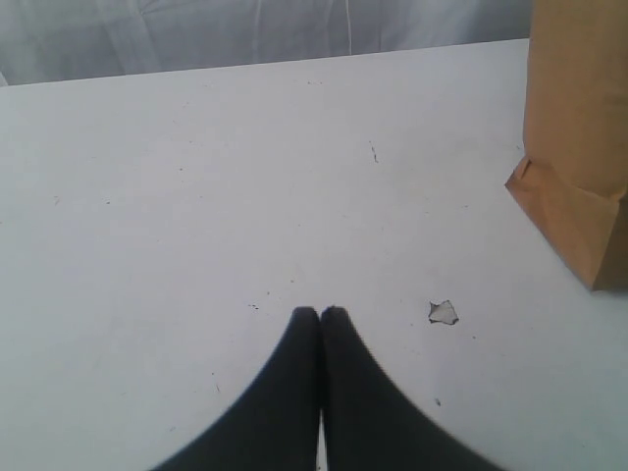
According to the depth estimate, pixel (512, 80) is 62 cm from the camera.
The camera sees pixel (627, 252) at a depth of 33 cm.
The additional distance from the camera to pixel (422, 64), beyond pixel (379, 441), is 61 cm.
